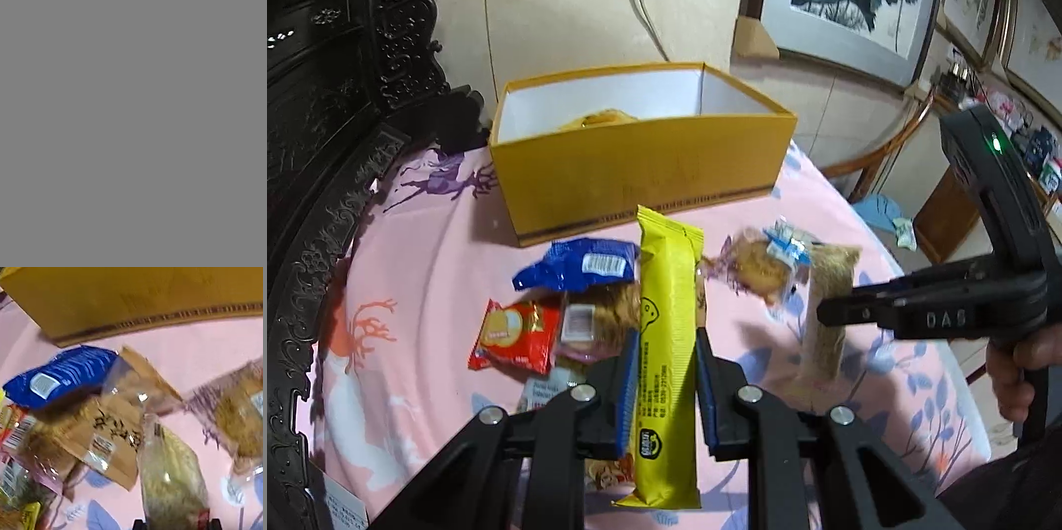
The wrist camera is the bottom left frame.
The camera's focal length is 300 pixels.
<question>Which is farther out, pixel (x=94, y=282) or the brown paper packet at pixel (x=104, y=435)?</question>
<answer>pixel (x=94, y=282)</answer>
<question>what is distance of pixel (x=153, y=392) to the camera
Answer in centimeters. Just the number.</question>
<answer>21.7</answer>
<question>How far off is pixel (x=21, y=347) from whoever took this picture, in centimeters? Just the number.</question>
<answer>41.0</answer>
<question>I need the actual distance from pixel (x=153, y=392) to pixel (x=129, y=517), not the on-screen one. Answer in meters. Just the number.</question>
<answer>0.093</answer>
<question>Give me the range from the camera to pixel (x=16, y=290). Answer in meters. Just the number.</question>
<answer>0.279</answer>
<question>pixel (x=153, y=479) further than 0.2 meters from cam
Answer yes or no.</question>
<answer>no</answer>
